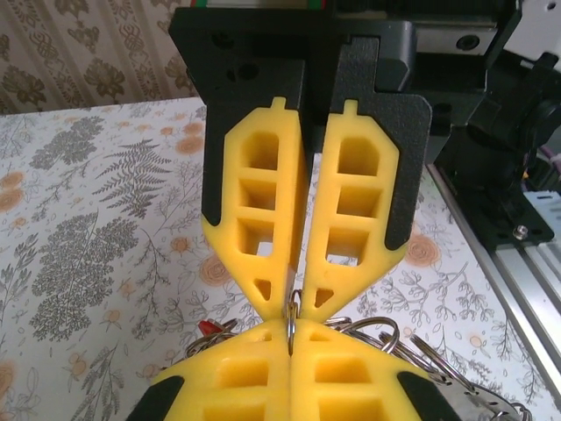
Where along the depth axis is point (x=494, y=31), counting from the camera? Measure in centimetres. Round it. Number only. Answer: 10
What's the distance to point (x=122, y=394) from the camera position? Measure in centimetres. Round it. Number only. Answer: 27
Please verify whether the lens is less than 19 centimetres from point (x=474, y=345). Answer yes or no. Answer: no
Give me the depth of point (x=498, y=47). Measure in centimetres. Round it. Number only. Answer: 10
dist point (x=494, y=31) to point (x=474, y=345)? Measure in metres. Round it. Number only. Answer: 0.26
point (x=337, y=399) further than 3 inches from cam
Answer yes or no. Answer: no
